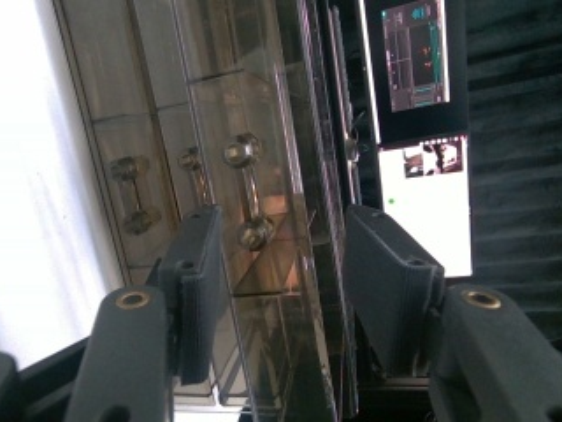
what depth is the point at (297,240) at
Answer in cm. Answer in a sentence.
From the look of it, the point at (297,240) is 13.8 centimetres from the camera.

From the camera's point of view, which is nearer: the point at (429,157) or the point at (144,232)? Answer in a sentence.
Comparing the point at (429,157) and the point at (144,232), the smaller distance from the camera belongs to the point at (144,232).

Which is nearer to the camera, would you say: the point at (262,25) or the point at (74,357)? Answer in a sentence.
When the point at (262,25) and the point at (74,357) are compared by distance to the camera, the closer is the point at (74,357).

i need the depth for the point at (21,30)
Answer in cm. Answer in a sentence.
The point at (21,30) is at a depth of 13.8 centimetres.

